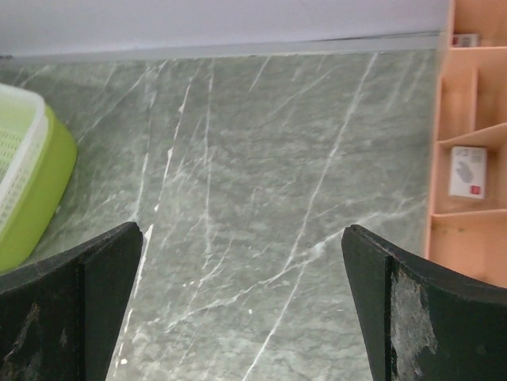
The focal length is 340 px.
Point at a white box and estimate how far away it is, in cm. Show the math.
Position in the image: (466, 184)
Endpoints: (466, 197), (470, 147)
Span in pixels = sqrt((470 - 466)**2 + (197 - 147)**2) = 50 px
Physical span ~ 5.2 cm
Depth = focal length * physical span / span in pixels = 340 * 5.2 / 50 = 35.4 cm
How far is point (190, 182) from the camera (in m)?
0.482
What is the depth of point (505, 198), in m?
0.307
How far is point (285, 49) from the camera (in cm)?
50.4
